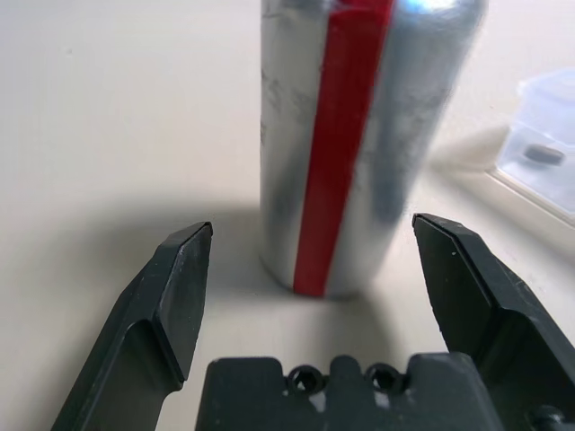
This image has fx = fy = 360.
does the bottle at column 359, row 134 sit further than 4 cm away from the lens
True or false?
true
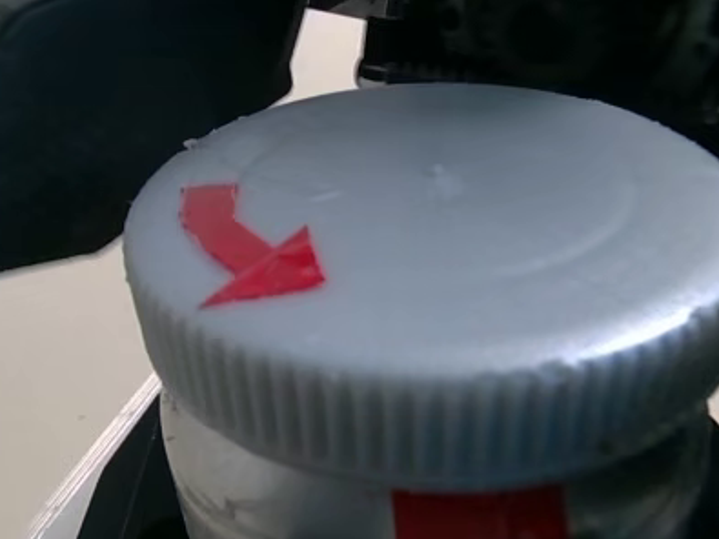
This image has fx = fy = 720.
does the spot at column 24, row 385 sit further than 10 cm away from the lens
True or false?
true
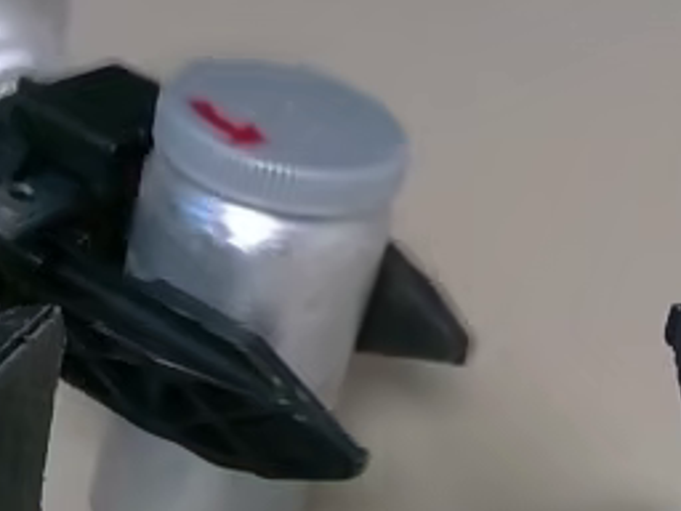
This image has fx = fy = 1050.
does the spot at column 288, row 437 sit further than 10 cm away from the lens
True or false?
true
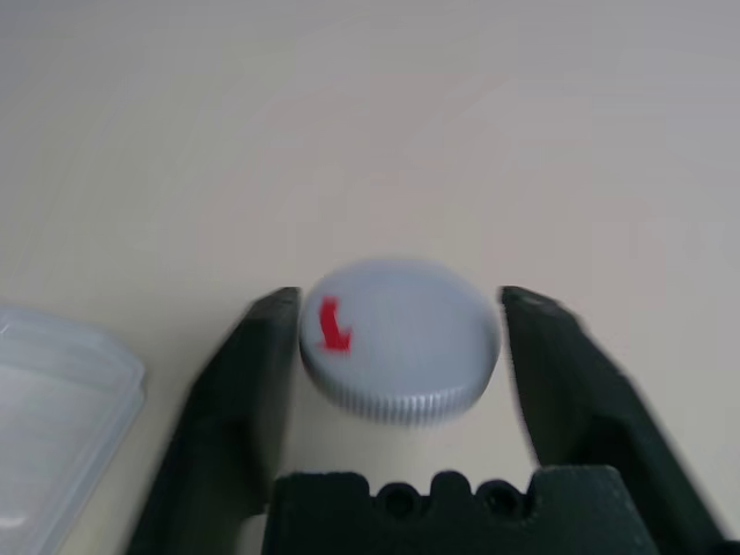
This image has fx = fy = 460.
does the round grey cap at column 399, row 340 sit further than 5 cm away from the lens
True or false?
true
